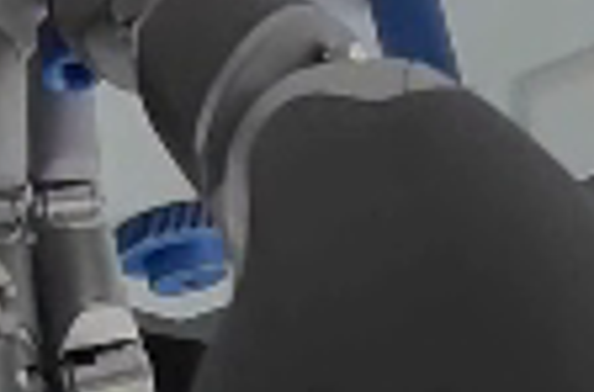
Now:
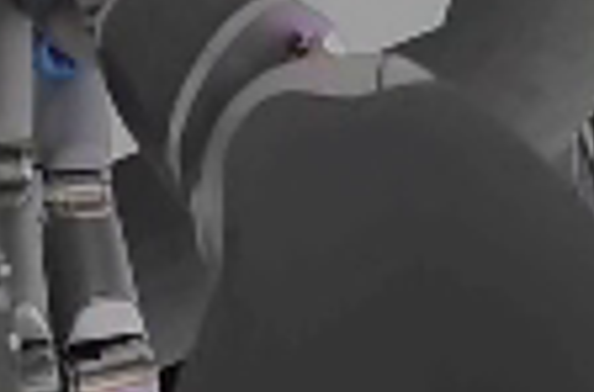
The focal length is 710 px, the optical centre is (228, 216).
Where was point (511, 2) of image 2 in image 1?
out of view
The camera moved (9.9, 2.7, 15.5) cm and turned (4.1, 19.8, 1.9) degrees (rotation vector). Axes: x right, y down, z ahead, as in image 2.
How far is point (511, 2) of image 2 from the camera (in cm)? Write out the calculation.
In image 1: out of view, so can't triangulate
Depth by eye ≈ 28.5 cm
